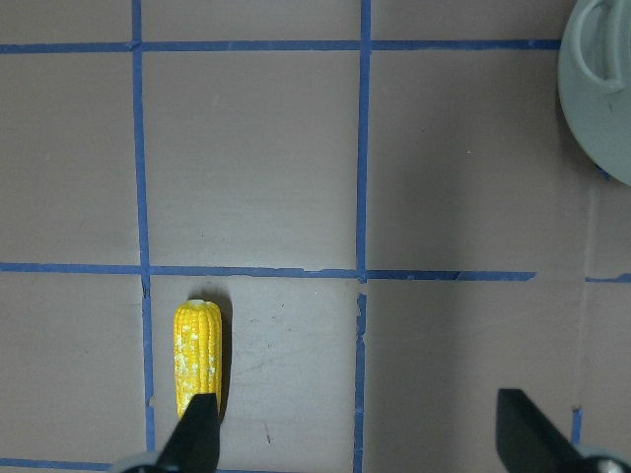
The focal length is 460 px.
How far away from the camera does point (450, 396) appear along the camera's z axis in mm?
508

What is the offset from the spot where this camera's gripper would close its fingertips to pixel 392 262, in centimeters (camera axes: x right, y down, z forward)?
(6.8, -3.1, 33.3)

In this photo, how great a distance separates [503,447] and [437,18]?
43.6 cm

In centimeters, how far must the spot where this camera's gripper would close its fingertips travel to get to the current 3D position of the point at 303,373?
36.7

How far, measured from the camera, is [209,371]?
47.3 centimetres

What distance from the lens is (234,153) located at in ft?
1.599

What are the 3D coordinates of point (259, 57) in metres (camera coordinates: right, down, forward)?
(-0.061, -0.188, 0.474)

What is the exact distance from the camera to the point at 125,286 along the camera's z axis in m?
0.511

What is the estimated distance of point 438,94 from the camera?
47.1cm

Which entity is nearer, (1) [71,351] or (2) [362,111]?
(2) [362,111]

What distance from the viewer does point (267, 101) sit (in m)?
0.479

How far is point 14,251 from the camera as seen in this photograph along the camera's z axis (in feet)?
1.678

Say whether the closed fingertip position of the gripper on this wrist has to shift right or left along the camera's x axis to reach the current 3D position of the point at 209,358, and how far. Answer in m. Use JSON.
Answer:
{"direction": "left", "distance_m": 0.124}

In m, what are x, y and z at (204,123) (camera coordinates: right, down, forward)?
(-0.120, -0.122, 0.485)

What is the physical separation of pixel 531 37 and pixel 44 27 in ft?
1.657

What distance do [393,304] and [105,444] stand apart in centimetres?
37.4

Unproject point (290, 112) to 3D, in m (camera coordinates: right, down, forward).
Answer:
(-0.029, -0.132, 0.480)

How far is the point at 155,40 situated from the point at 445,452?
0.549 m

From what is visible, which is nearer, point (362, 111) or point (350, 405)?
point (362, 111)

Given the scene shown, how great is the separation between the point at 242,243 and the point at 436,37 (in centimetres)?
29.4

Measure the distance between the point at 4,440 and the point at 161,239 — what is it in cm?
31.4

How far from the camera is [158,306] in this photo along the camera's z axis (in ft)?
1.681

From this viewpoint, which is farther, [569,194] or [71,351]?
[71,351]

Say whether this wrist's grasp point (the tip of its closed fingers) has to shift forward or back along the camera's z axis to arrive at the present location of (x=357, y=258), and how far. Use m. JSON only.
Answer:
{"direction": "forward", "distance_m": 0.334}

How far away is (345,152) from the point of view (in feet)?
1.581
